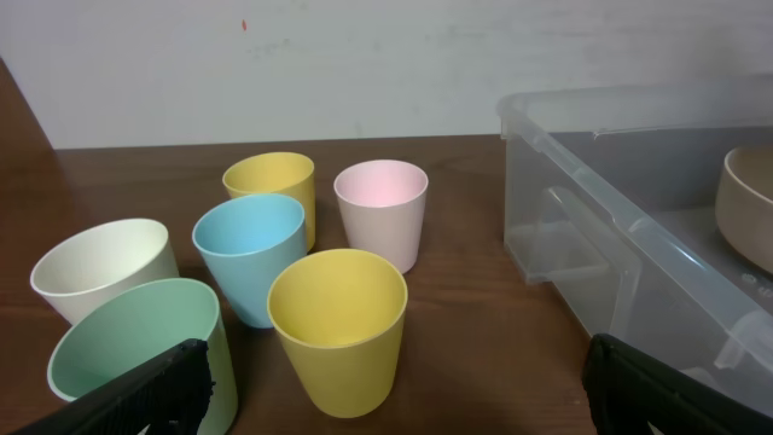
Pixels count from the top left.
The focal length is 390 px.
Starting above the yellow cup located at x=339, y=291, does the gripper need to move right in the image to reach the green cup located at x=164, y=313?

No.

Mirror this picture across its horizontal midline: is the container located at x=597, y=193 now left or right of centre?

Right.

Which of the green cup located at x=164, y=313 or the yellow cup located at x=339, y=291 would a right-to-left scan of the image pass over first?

The yellow cup.

